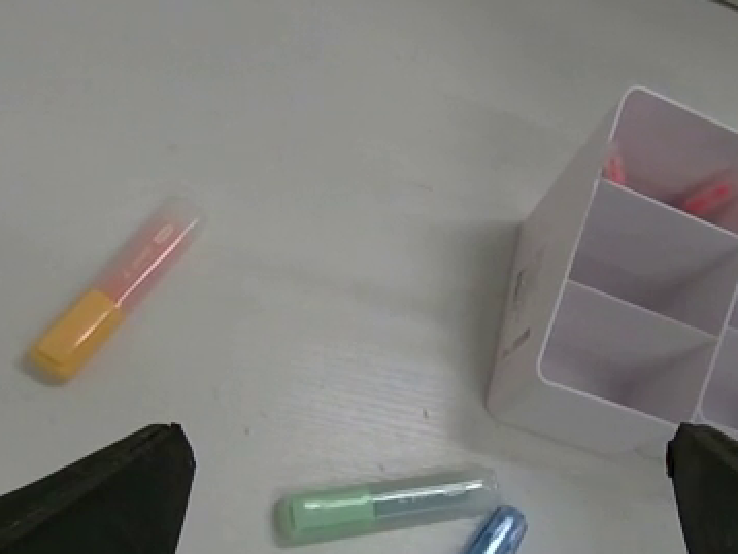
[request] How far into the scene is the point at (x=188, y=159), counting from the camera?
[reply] ~0.477 m.
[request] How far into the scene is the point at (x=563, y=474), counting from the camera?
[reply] ~0.449 m.
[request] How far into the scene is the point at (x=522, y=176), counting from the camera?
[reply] ~0.535 m.
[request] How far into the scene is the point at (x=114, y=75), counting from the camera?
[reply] ~0.489 m.
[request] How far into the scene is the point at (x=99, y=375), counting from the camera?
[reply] ~0.411 m.
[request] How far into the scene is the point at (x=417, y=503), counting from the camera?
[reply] ~0.410 m.
